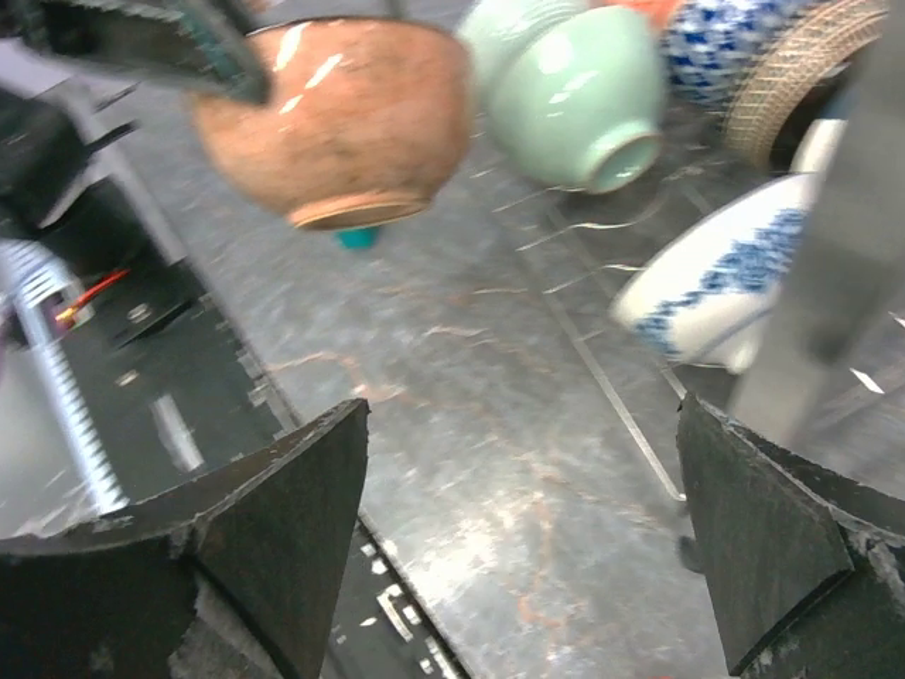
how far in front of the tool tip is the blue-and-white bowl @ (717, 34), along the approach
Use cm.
27.9 centimetres.
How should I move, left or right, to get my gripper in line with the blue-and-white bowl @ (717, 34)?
Right.
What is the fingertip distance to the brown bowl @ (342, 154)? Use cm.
14.2 centimetres.
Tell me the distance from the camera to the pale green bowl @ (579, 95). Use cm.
33.0 centimetres.
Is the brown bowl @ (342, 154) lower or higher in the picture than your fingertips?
Higher.
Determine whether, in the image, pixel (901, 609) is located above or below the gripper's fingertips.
Below.
